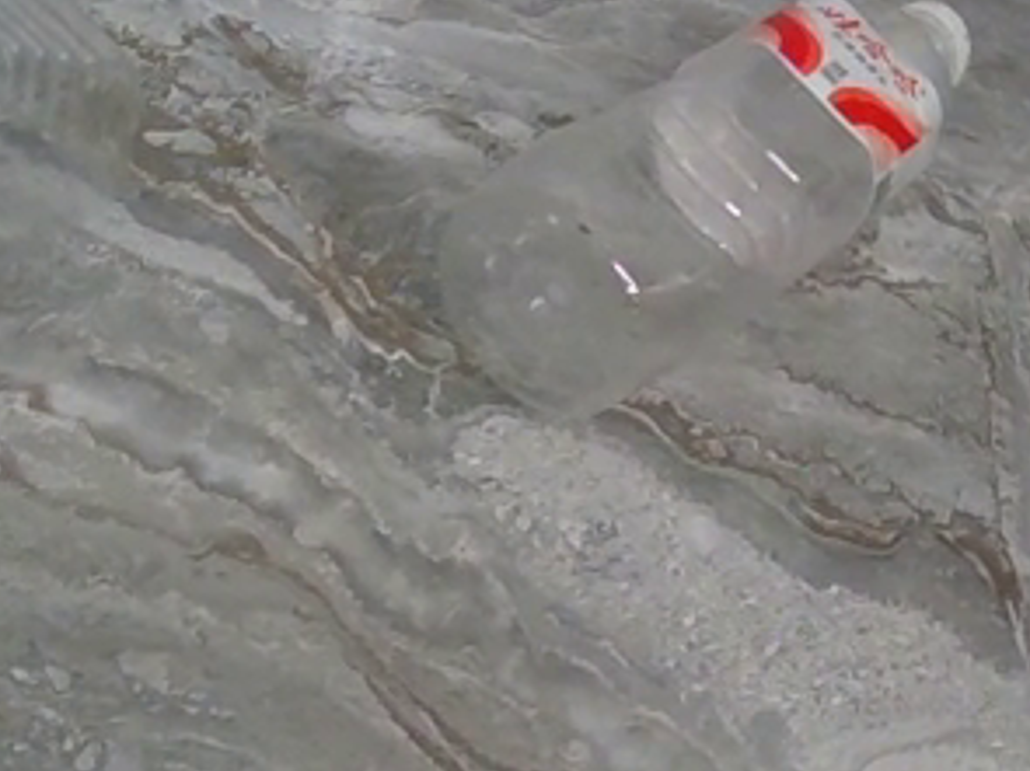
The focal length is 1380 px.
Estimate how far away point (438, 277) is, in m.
0.349
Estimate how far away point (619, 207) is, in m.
0.301
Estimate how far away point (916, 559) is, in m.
0.377
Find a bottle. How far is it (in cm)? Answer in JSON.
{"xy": [633, 235], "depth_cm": 30.1}
